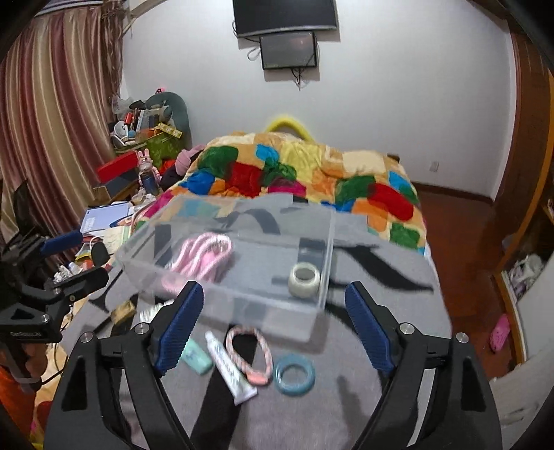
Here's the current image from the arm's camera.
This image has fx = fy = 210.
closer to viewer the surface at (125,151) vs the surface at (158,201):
surface at (158,201)
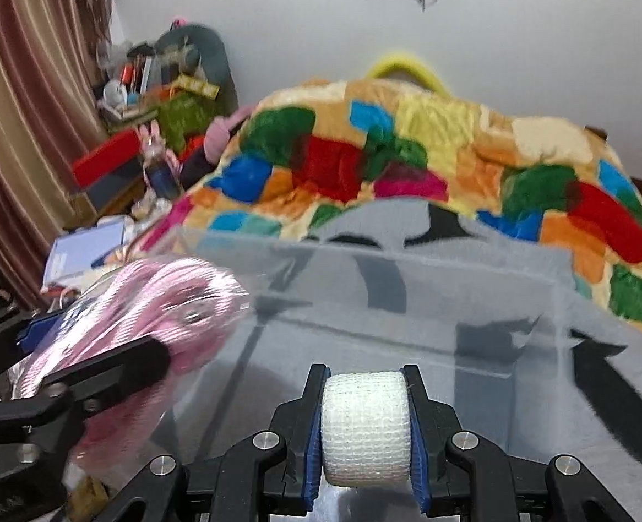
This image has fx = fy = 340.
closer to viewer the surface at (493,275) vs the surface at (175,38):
surface at (493,275)
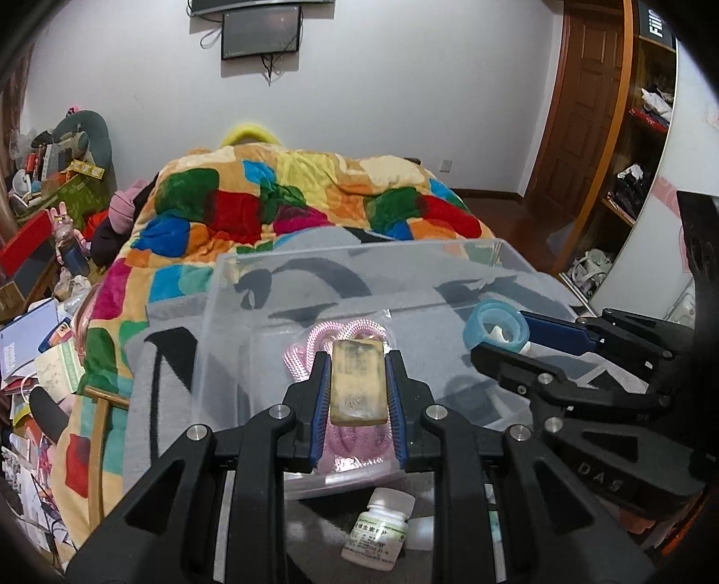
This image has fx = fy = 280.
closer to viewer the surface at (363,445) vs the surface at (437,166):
surface at (363,445)
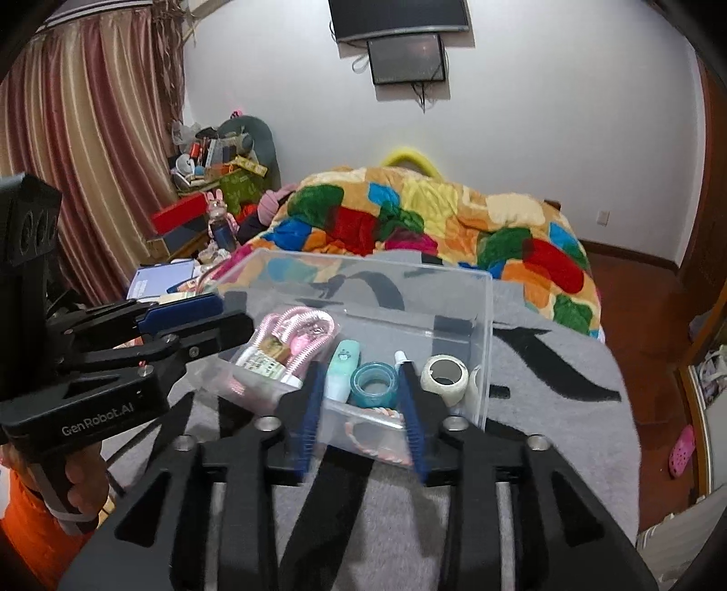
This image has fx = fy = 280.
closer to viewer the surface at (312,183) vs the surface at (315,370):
surface at (315,370)
